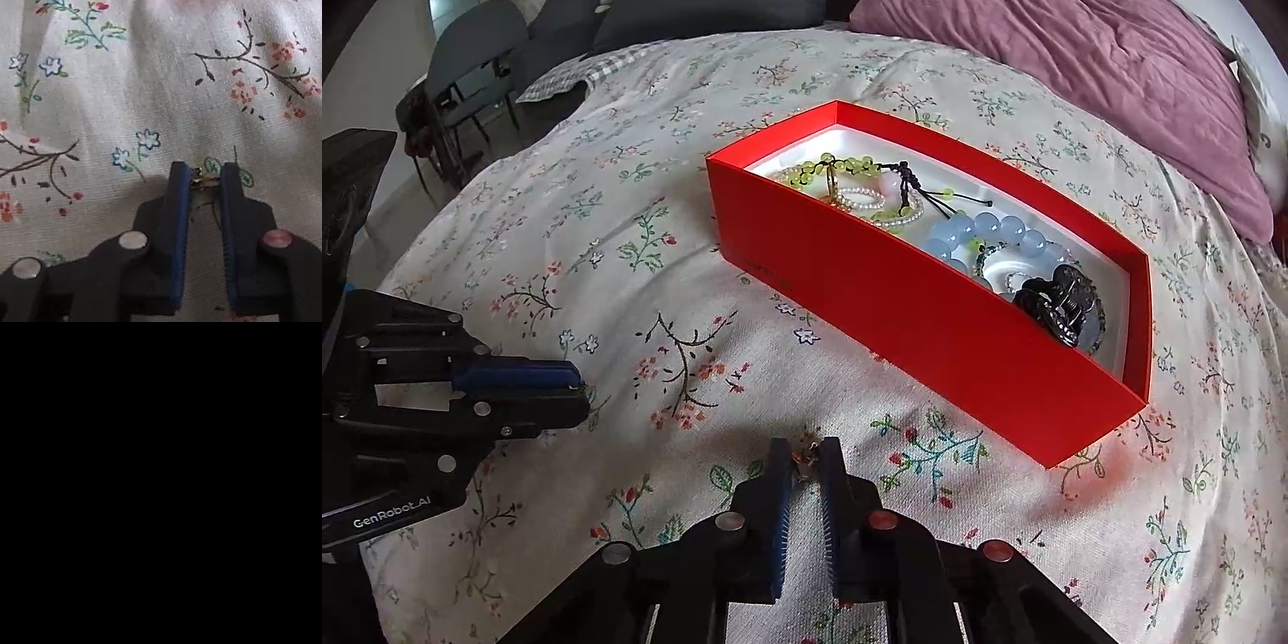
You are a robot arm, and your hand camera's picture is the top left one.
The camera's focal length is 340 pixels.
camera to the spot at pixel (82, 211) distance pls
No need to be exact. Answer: 117 mm
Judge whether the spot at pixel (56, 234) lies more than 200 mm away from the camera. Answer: no
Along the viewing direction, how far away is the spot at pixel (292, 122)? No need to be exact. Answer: 131 mm
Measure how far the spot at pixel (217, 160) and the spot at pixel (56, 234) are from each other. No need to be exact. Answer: 64 mm
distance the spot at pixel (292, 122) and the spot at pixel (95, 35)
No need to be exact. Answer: 92 mm
